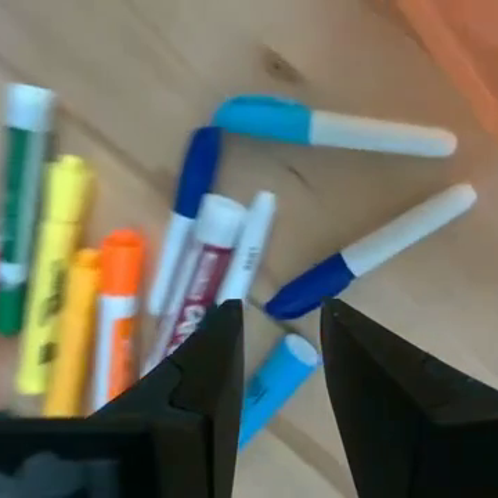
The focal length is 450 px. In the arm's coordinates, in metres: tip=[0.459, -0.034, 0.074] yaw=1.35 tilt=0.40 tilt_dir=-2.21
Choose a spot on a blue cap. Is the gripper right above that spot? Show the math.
Blue cap: pixel (325, 281)
Going straight down, the gripper lands at: (341, 264)
Gap right in the image: about -0.006 m
Gap up in the image: about -0.007 m
Image right, in the arm's axes = (cos(yaw), sin(yaw)) = (cos(1.35), sin(1.35)) = (0.219, 0.976)
Image up, in the arm's axes = (-sin(yaw), cos(yaw)) = (-0.976, 0.219)
Move = gap right * image right + gap up * image up = -0.006 * (0.219, 0.976) + (-0.007) * (-0.976, 0.219) = (0.006, -0.007) m
New position = tip + move = (0.459, -0.034) + (0.006, -0.007) = (0.465, -0.041) m
Length of the move = sqrt(0.006^2 + (-0.007)^2) = 0.009 m
Lined up (within 0.02 m)? 0.009 < 0.02, so yes
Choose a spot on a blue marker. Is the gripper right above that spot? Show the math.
Blue marker: pixel (264, 116)
Going straight down, the gripper lands at: (341, 264)
Gap right in the image: about -0.030 m
Gap up in the image: about 0.054 m
Image right, in the arm's axes = (cos(yaw), sin(yaw)) = (cos(1.35), sin(1.35)) = (0.219, 0.976)
Image up, in the arm's axes = (-sin(yaw), cos(yaw)) = (-0.976, 0.219)
Move = gap right * image right + gap up * image up = -0.030 * (0.219, 0.976) + 0.054 * (-0.976, 0.219) = (-0.059, -0.017) m
New position = tip + move = (0.459, -0.034) + (-0.059, -0.017) = (0.400, -0.051) m
Length of the move = sqrt((-0.059)^2 + (-0.017)^2) = 0.061 m
Lined up (within 0.02 m)? 0.061 >= 0.02, so no
